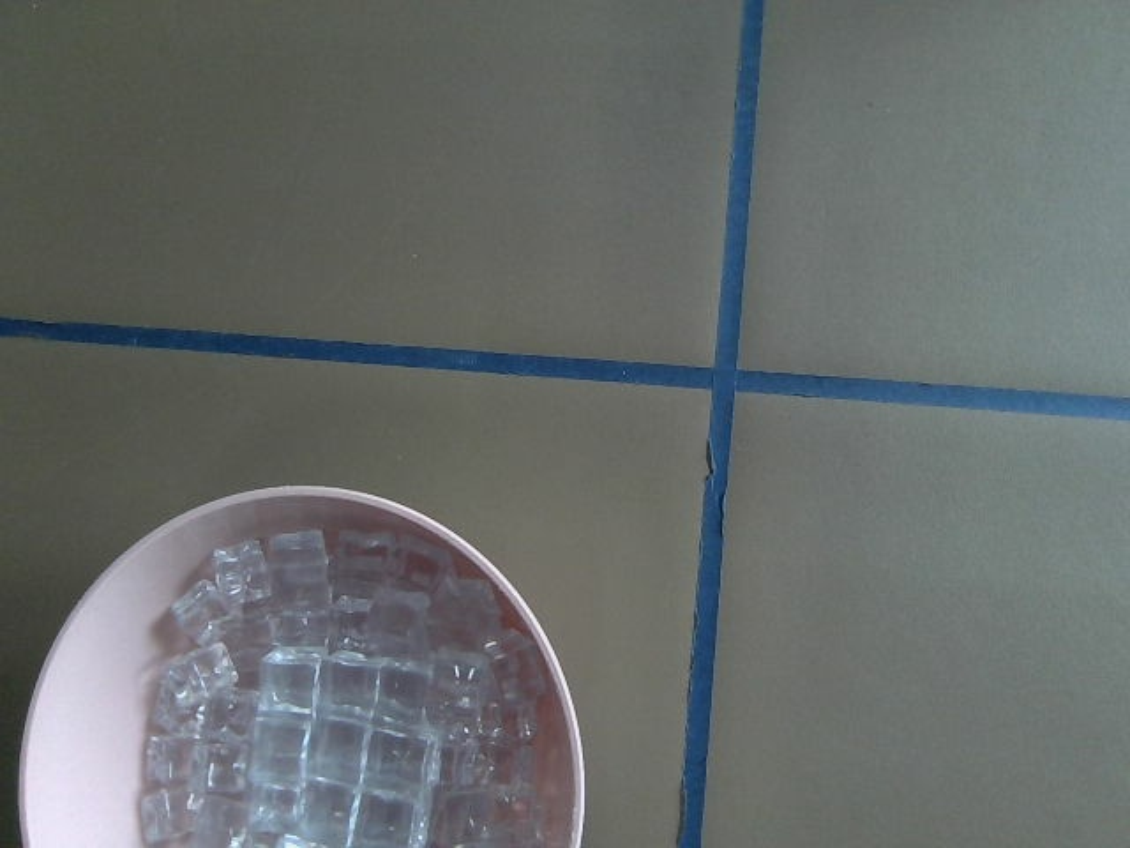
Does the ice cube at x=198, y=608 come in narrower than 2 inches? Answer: Yes
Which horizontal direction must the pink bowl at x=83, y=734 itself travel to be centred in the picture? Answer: Right
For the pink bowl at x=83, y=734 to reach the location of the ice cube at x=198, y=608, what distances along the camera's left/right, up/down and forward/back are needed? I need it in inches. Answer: 1.4 inches right; 1.7 inches up; 0.9 inches forward
